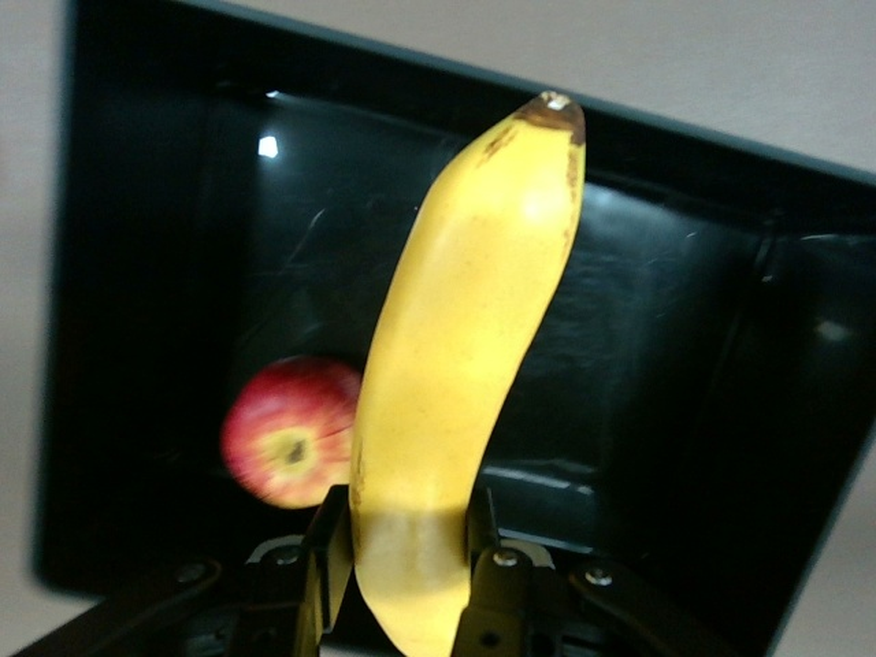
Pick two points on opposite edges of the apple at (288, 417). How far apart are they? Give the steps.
Physical size ≈ 7.0 cm
Edge pixels: (277, 506), (297, 358)
Size in the image = √((297 - 277)² + (506 - 358)²) = 149 px
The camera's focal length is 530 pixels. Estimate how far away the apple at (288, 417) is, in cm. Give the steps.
Depth = focal length × physical size / size in the image = 530 × 7.0 / 149 = 24.9 cm
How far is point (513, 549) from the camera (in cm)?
12.0
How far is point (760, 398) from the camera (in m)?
0.273
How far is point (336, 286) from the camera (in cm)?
29.0
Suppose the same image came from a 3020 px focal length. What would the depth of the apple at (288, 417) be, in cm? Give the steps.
Depth = focal length × physical size / size in the image = 3020 × 7.0 / 149 = 141.9 cm
